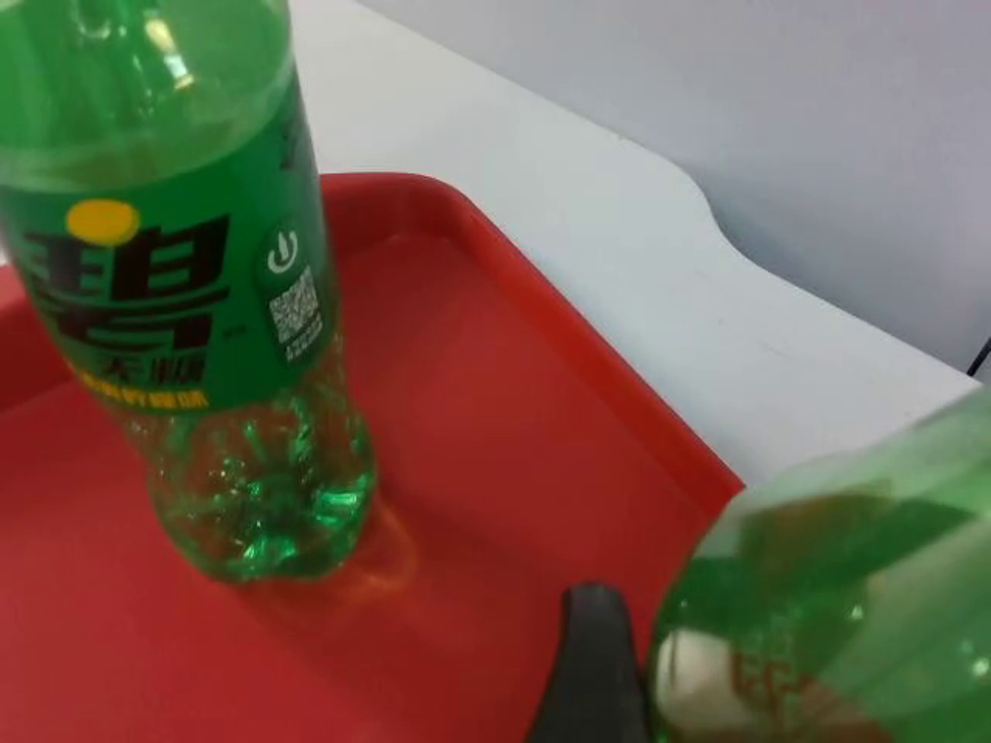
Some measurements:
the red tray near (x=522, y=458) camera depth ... 29.0 centimeters
